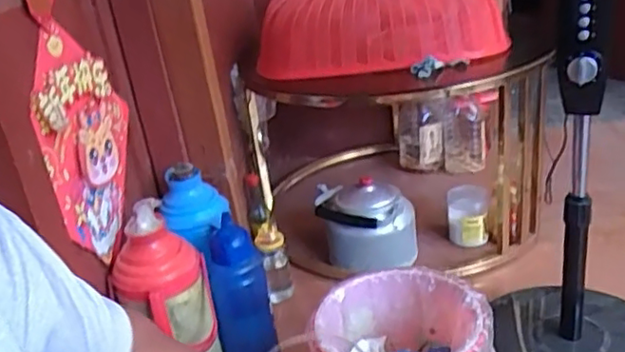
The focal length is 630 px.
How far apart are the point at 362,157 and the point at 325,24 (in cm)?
63.9

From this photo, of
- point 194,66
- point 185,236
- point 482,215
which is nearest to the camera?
point 185,236

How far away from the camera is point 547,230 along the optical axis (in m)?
1.499

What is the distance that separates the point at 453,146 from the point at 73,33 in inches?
44.60

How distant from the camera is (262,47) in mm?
1327

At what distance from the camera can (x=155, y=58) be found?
1.224 m

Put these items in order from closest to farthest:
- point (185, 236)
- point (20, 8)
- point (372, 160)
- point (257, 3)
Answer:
point (20, 8) → point (185, 236) → point (257, 3) → point (372, 160)

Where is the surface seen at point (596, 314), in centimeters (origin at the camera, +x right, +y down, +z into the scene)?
(52.3, 25.5, 116.9)

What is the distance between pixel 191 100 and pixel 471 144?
858 mm

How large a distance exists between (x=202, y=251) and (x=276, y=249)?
0.281 m

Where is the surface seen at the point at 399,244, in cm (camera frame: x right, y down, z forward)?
(18.9, 15.0, 137.6)

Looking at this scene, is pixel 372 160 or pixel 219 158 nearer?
pixel 219 158

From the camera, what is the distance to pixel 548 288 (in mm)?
1276

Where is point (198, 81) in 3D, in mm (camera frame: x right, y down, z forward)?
(-231, -192, 1290)

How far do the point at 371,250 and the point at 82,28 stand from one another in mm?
732

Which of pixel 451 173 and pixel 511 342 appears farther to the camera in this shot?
pixel 451 173

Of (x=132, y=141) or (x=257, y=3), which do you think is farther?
(x=257, y=3)

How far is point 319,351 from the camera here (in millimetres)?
870

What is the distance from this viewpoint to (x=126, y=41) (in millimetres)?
1196

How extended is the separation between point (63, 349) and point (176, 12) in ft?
3.161

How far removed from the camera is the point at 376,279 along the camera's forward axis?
3.292 feet

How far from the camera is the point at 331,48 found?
4.348ft

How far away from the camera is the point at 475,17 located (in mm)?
1303
